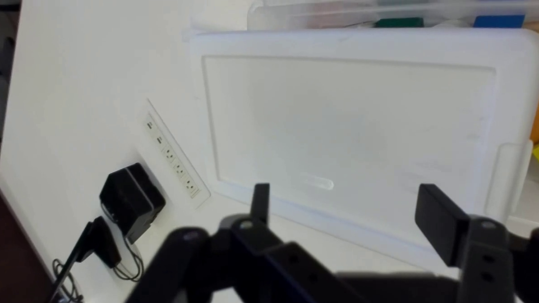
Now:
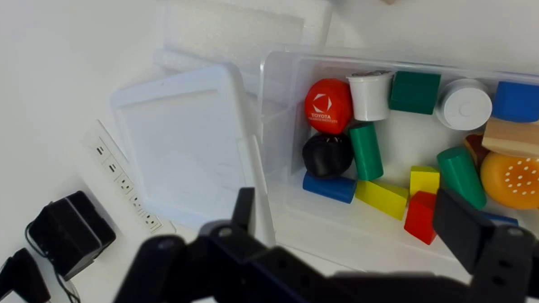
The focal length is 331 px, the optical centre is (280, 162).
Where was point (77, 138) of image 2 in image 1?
[132, 116]
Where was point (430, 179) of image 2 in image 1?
hidden
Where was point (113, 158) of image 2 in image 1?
[160, 132]
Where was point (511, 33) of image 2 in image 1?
out of view
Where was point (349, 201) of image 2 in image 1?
hidden
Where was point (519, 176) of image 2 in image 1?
hidden
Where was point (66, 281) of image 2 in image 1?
[131, 244]
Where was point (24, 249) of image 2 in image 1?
[101, 216]
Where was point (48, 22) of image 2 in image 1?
[107, 17]
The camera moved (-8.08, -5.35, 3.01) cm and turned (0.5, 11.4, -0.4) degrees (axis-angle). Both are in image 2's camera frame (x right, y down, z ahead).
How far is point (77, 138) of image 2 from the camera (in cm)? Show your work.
Same point in image 1: (132, 116)
Lens distortion: small
With the camera's turn undone = (132, 116) rotated by (-0.5, -11.4, 0.4) degrees = (45, 112)
Parallax in x = 45 - 77 = -32 px
Pixels from centre = 45 - 280 = -235 px
Depth = (focal length * move right - pixels from centre * move ahead) / parallax = (331 * (-8.08) - (-235) * 3.01) / (-32) = (-2674.48 - (-707.35)) / (-32) = -1967.13 / (-32) = 61.5 cm
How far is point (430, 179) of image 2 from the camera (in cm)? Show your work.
Same point in image 1: hidden, so can't triangulate
Depth by eye ~ 35.3 cm
